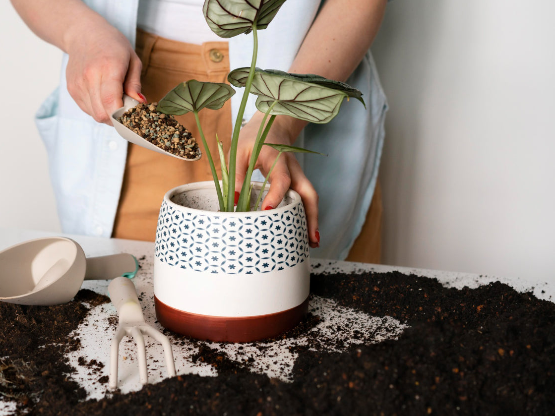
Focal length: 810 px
front-most of the beige plastic scoop at (44, 271), the potted plant at (205, 216) ... The potted plant.
width of the ceramic plant pot at (230, 267) in scene ... 15 cm.
the plant stem at (240, 121) max extent ... 18 cm.
measured depth of the ceramic plant pot at (230, 267) ... 73 cm.
